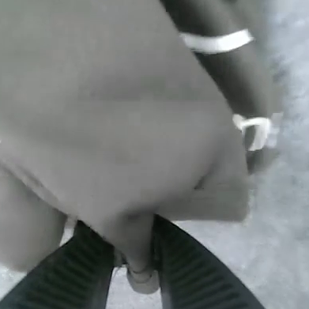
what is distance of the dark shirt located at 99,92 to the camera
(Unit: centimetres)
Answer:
About 11.6 cm.
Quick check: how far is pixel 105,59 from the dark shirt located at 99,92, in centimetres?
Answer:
About 1.1 cm.
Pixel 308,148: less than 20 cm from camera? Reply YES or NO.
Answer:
YES.
